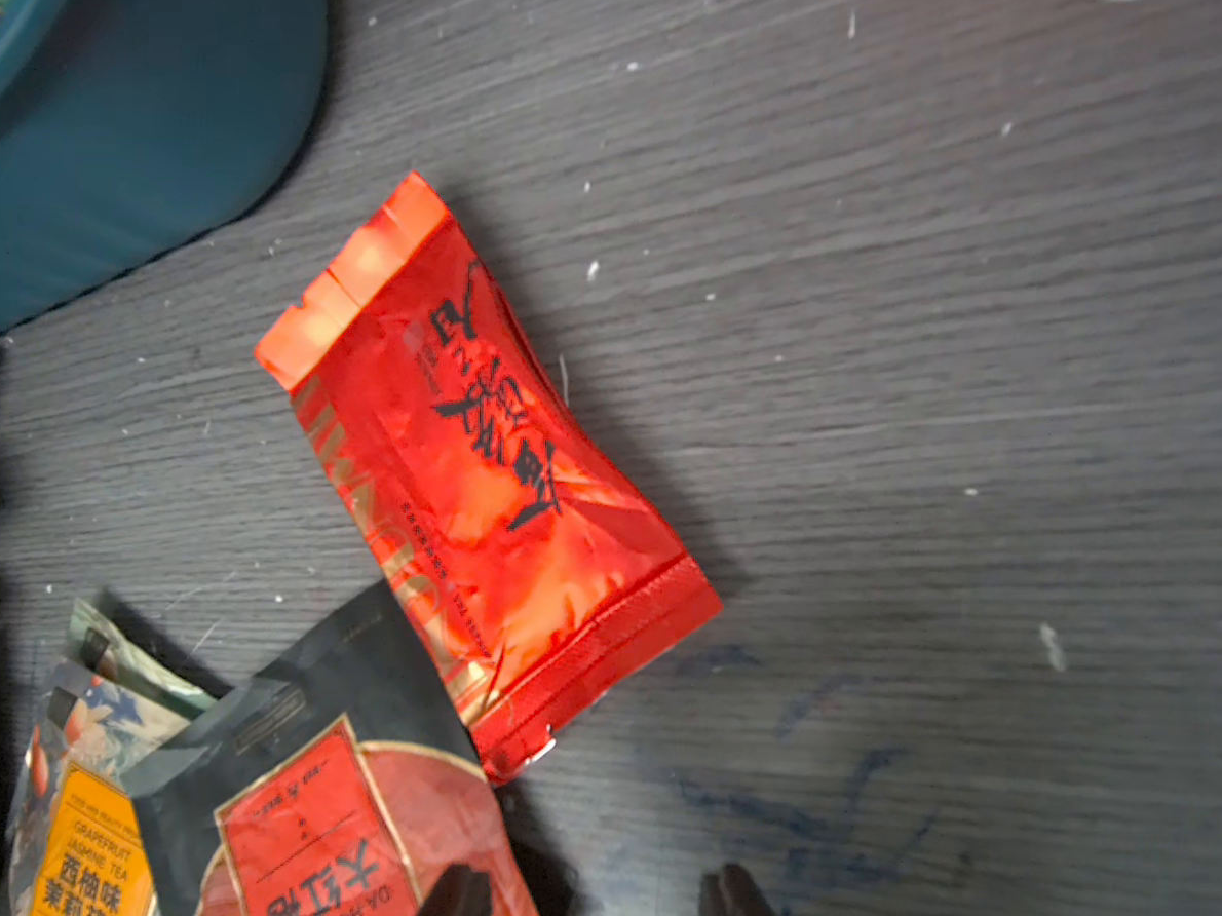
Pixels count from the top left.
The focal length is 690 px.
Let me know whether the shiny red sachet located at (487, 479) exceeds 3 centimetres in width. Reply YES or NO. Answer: YES
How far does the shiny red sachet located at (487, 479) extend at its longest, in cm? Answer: Around 9.8 centimetres long.
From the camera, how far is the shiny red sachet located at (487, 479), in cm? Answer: Its depth is about 12.7 centimetres.
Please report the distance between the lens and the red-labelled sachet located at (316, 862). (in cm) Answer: I'd say 13.1 centimetres.
